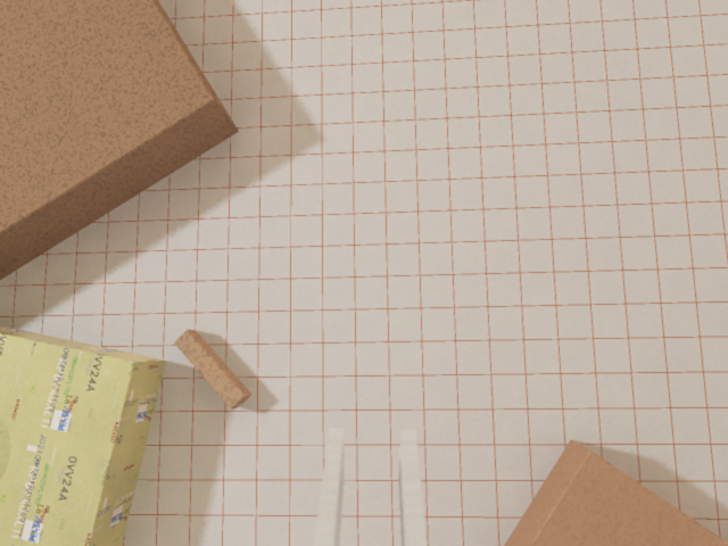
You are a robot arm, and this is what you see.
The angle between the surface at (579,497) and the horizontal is 0°.
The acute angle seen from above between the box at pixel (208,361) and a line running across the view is 46°.
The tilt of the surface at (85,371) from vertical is 90°.
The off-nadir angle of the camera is 9°.
